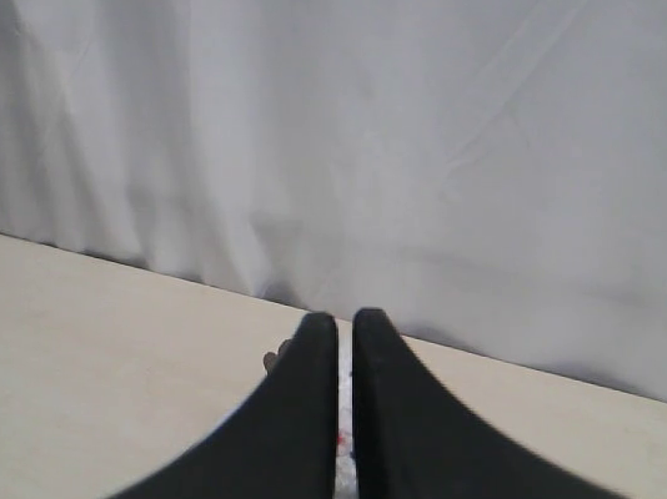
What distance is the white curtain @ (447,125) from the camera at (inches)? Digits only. 23.1
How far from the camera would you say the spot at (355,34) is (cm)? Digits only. 56.5
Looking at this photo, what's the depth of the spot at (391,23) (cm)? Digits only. 54.7
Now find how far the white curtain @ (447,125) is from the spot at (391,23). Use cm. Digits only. 11.0
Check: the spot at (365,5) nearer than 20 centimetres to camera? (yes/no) no
